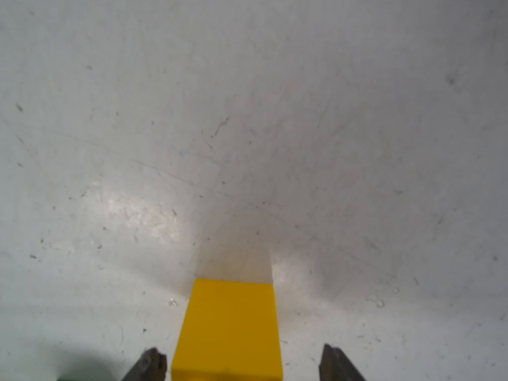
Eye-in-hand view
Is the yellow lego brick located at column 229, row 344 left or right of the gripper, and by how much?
left: 5 mm
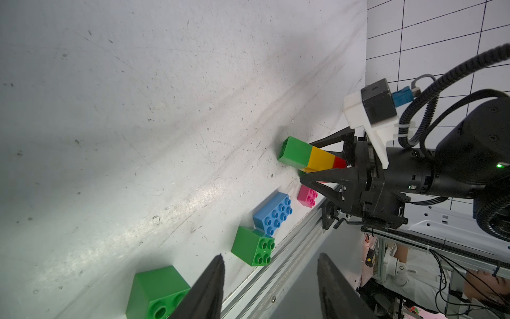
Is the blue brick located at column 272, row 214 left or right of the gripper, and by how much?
right: 13 mm
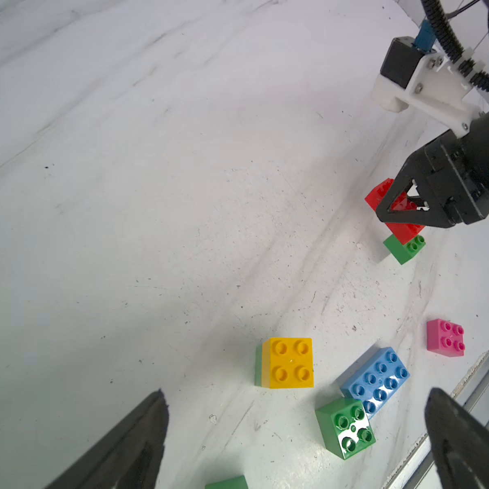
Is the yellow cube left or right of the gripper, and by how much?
right: 4 mm
